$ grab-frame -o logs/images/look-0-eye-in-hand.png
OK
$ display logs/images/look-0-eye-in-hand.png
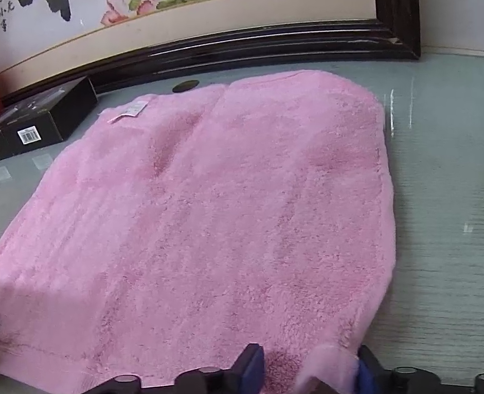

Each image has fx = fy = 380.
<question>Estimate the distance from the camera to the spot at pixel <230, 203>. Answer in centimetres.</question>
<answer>26.1 cm.</answer>
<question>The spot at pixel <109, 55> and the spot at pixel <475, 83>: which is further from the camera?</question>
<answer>The spot at pixel <109, 55>.</answer>
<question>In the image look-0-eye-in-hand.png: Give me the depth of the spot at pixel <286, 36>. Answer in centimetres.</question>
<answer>44.5 cm.</answer>
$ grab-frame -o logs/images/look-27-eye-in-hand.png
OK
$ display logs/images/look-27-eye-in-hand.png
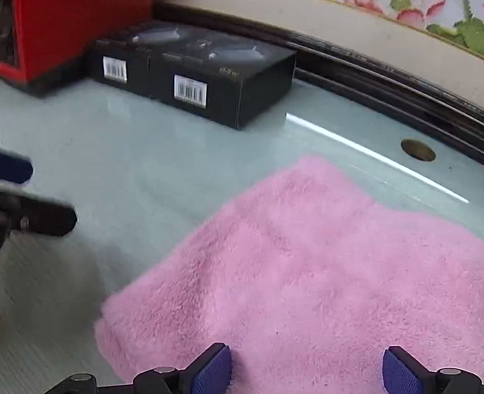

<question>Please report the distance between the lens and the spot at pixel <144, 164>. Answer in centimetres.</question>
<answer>31.6 cm.</answer>
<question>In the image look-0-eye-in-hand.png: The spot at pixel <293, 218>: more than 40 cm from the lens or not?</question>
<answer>No.</answer>
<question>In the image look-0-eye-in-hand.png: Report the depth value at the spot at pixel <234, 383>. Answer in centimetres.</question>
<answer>9.2 cm.</answer>
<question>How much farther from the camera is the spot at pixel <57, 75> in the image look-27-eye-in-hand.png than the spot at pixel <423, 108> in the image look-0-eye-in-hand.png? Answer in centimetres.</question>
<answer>8.6 cm.</answer>
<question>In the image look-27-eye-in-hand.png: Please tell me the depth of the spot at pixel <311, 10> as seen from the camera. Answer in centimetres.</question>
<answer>40.0 cm.</answer>
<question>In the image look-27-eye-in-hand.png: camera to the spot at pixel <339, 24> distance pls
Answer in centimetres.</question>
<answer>38.8 cm.</answer>
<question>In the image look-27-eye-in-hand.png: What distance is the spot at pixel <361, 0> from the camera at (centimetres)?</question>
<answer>36.5 cm.</answer>
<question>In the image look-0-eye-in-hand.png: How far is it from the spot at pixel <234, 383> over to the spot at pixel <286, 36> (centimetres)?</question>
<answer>43.3 cm.</answer>
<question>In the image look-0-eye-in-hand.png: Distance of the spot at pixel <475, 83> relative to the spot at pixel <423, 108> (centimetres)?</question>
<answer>9.8 cm.</answer>
